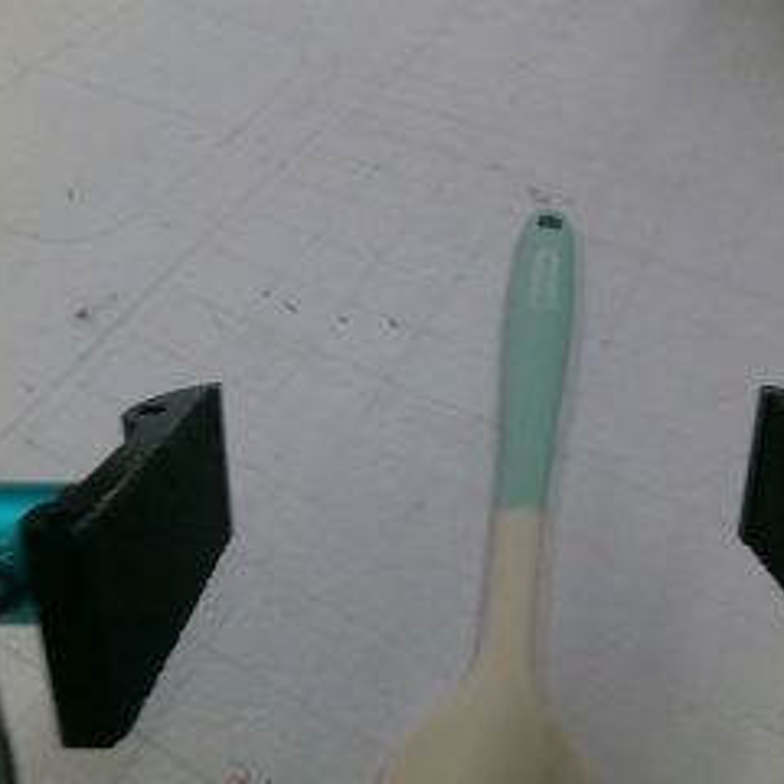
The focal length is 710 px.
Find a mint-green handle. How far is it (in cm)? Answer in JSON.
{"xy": [547, 253], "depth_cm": 22.0}
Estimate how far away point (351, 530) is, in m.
0.164
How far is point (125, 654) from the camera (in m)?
0.068
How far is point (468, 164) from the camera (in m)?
0.249
